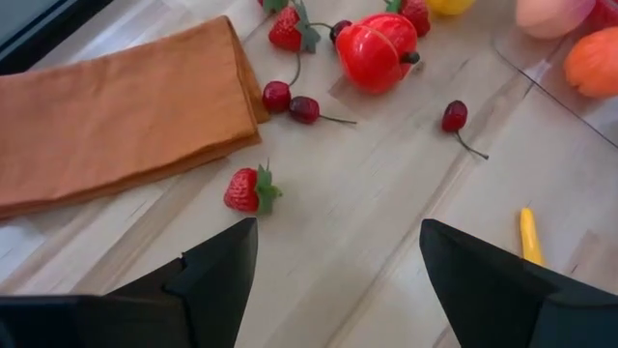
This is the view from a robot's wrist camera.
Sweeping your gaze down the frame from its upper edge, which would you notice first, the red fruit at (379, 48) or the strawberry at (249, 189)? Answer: the red fruit
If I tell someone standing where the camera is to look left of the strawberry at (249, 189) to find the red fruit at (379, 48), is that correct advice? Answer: no
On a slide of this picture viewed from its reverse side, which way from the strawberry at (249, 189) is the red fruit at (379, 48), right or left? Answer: left
